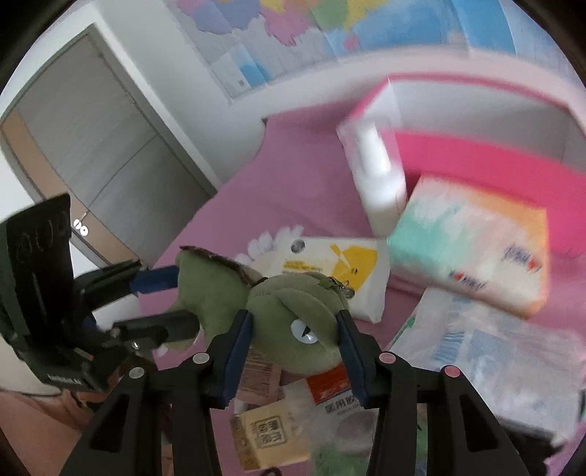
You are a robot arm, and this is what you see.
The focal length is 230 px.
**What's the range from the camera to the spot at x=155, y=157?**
It's roughly 41.7 in from the lens.

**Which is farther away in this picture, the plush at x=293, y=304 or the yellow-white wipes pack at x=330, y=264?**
The yellow-white wipes pack is further away.

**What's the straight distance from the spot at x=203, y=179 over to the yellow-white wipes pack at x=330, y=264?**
It's about 54.1 in.

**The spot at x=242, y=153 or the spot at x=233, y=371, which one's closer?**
The nearer one is the spot at x=233, y=371.

